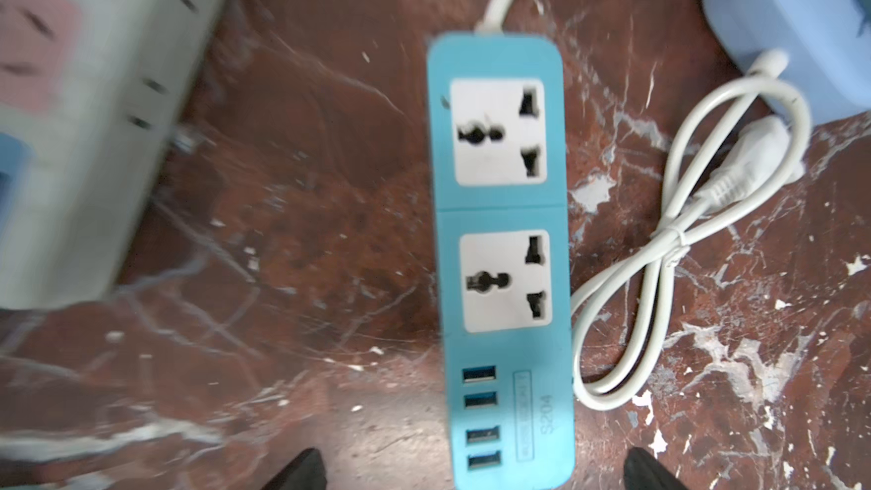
the on-screen vertical direction for getting the blue power strip at pixel (510, 402) to the white power strip at pixel (94, 140) is up
The sideways direction that takes the gripper away from the blue power strip at pixel (510, 402) is left.
Taking the white power strip at pixel (94, 140) as reference, the blue power strip at pixel (510, 402) appears on the right side in the photo.
